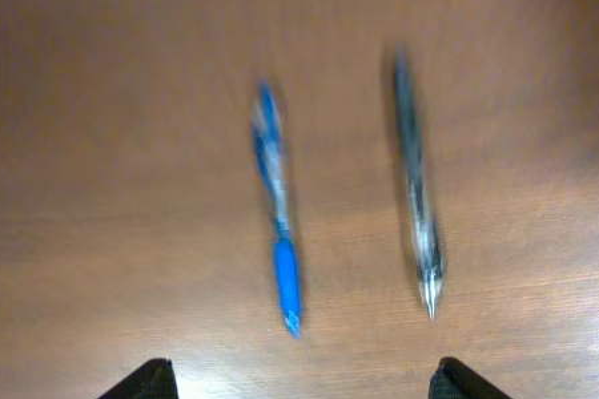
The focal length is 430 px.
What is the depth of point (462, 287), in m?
0.238
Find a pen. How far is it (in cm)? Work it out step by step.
Position in the image: (266, 120)
Edges: (261, 84), (292, 334)
Apparent size = sqrt((292 - 261)^2 + (334 - 84)^2) = 252 px
Actual size: about 14.5 cm
Distance from the camera = focal length * actual size / apparent size = 430 * 14.5 / 252 = 24.7 cm
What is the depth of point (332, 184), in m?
0.243
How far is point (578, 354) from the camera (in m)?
0.233
